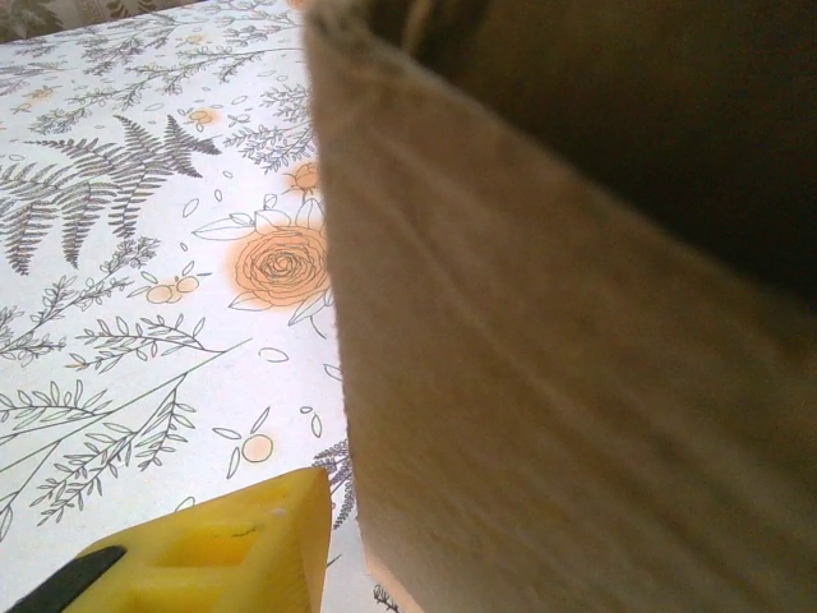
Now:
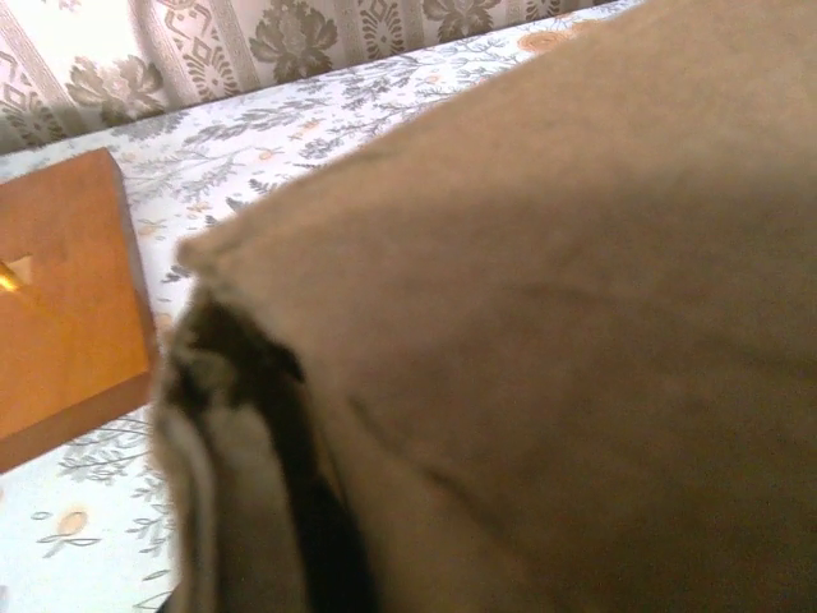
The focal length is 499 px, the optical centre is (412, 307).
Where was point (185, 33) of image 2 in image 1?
out of view
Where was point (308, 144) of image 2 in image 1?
[41, 117]
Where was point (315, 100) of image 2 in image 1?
[44, 64]
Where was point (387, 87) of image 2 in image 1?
[140, 48]
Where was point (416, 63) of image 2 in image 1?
[173, 22]
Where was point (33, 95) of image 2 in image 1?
out of view
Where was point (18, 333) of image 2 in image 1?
out of view
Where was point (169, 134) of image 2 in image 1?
out of view
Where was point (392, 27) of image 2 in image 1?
out of view
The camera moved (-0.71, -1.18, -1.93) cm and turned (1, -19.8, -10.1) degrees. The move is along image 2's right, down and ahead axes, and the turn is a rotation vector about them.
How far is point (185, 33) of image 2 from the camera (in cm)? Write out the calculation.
In image 1: out of view, so can't triangulate
Depth by eye ≈ 36.8 cm
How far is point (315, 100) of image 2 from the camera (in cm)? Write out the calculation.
In image 1: (44, 64)
Lens distortion: small
With the camera's turn undone = (44, 64) rotated by (-1, 19.8, 10.1) degrees = (302, 72)
Parallax in y = 72 - 100 = -28 px
Pixels from centre = 72 - 307 = -235 px
Depth = (focal length * move down - pixels from centre * move ahead) / parallax = (499 * (-1.18) - (-235) * (-1.93)) / (-28) = (-588.82 - 453.55) / (-28) = -1042.37 / (-28) = 37.2 cm
